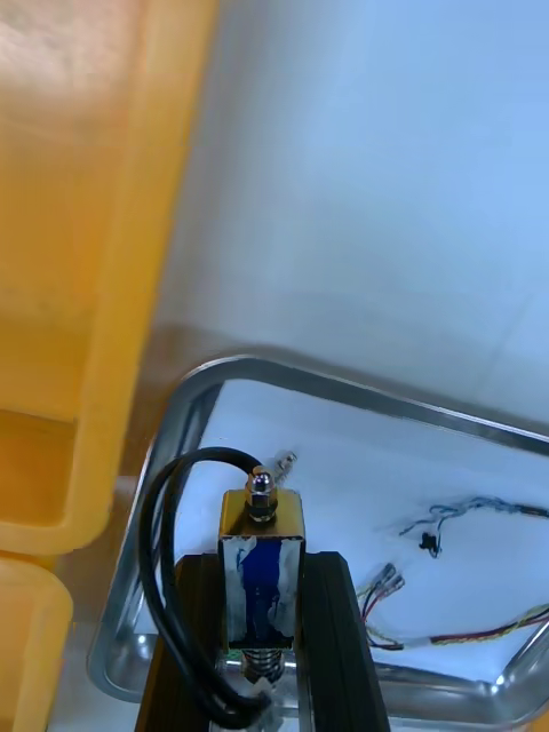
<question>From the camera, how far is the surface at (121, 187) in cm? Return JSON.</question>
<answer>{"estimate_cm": 13.3}</answer>
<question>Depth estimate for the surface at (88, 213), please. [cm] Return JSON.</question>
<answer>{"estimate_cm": 19.1}</answer>
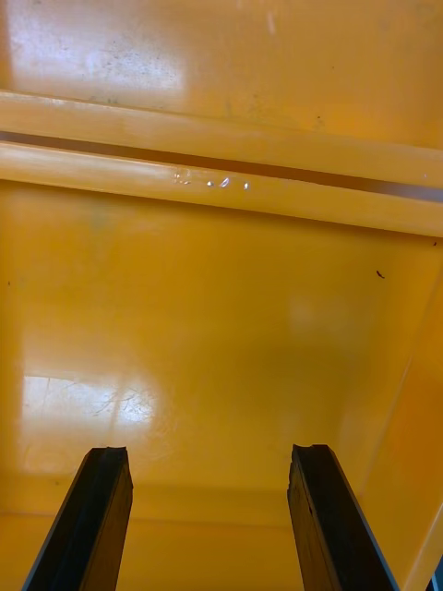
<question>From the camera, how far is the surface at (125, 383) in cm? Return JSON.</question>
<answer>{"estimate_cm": 25.4}</answer>
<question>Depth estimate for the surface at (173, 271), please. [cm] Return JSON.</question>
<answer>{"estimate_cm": 22.9}</answer>
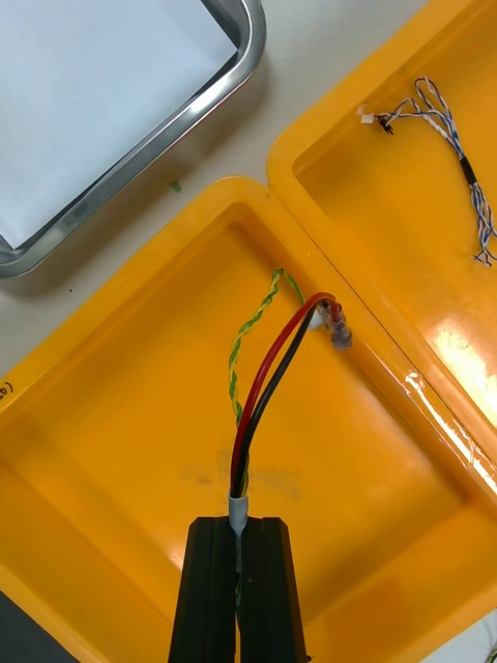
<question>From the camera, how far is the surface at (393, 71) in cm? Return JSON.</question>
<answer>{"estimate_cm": 22.5}</answer>
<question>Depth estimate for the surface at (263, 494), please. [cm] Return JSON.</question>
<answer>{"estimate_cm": 33.2}</answer>
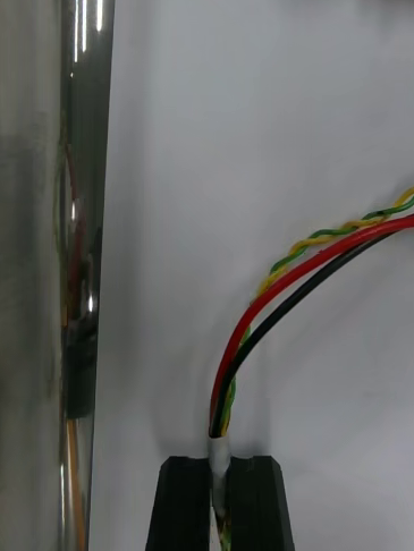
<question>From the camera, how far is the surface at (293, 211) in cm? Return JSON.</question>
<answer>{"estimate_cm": 9.1}</answer>
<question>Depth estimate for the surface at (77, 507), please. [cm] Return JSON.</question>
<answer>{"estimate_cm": 11.6}</answer>
